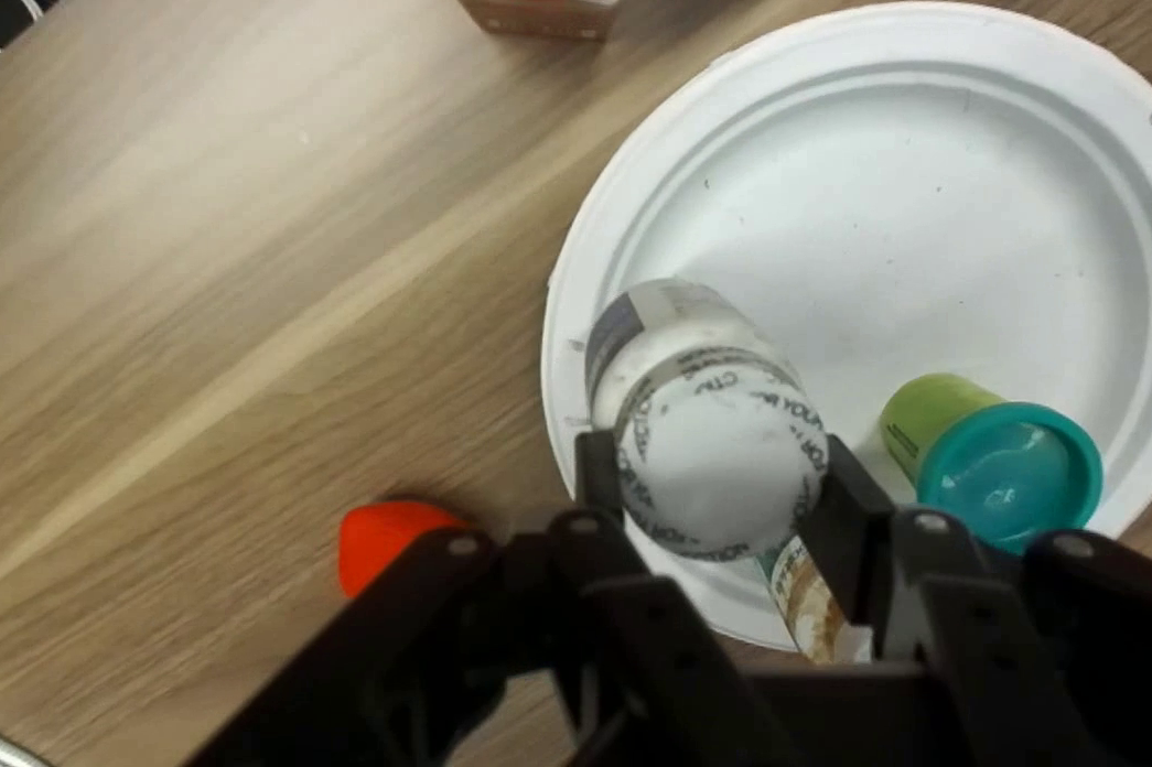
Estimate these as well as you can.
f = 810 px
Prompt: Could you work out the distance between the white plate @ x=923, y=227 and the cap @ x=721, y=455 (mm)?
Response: 158

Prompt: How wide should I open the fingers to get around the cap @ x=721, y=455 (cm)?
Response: 3.9

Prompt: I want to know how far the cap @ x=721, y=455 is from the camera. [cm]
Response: 15.0

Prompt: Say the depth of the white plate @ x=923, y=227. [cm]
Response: 26.5

